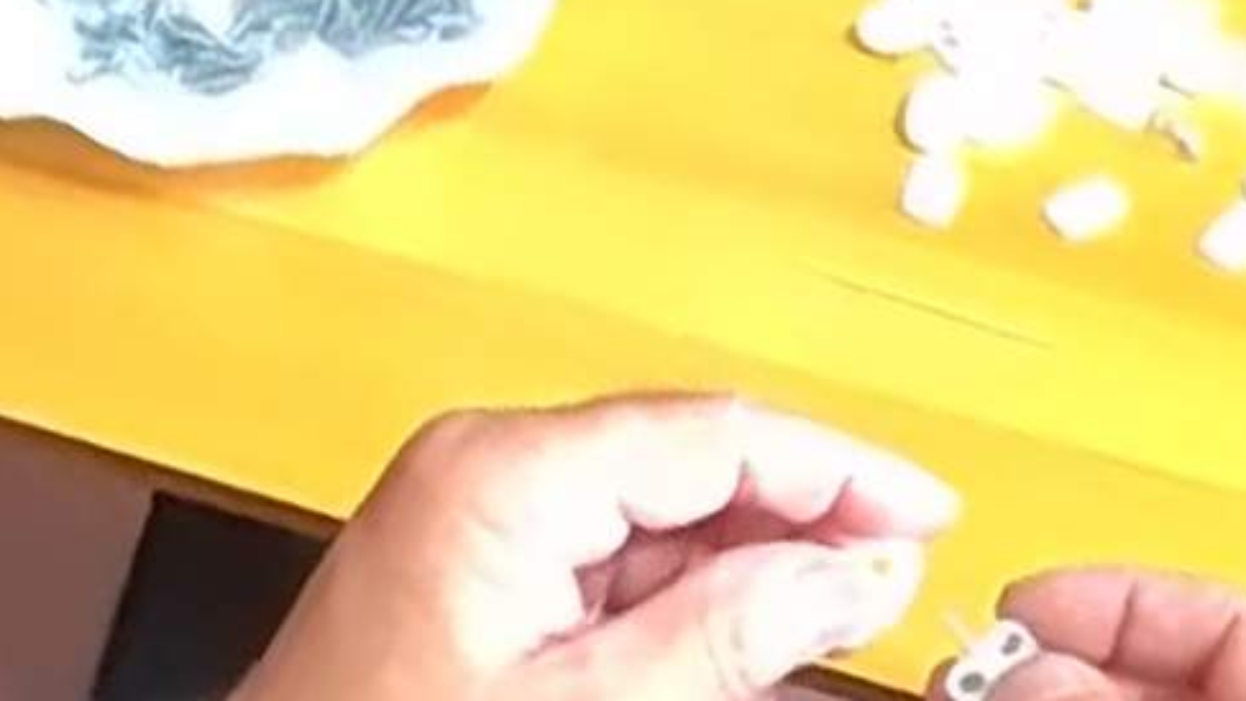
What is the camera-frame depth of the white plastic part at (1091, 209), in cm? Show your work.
Edge pixels: (1049, 227), (1126, 189)
Actual size across the view ≈ 2.2 cm
Apparent size = √((1126 − 1049)² + (227 − 189)²) = 86 px
Focal length ≈ 2030 px
Depth = focal length × actual size ÷ apparent size = 2030 × 2.2 ÷ 86 = 51.9 cm
